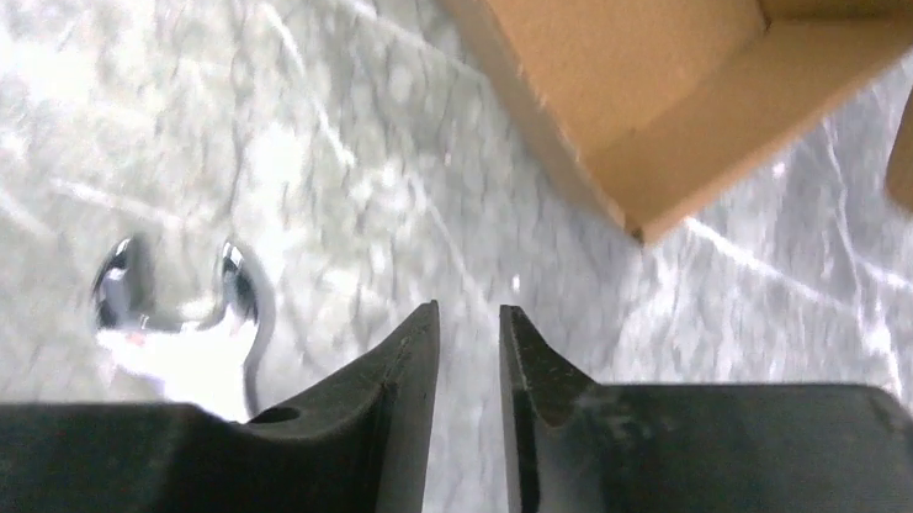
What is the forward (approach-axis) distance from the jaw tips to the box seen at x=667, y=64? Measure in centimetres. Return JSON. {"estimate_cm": 7.3}
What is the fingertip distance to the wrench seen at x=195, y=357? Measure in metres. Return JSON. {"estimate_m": 0.080}
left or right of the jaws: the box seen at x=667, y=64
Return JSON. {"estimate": "right"}
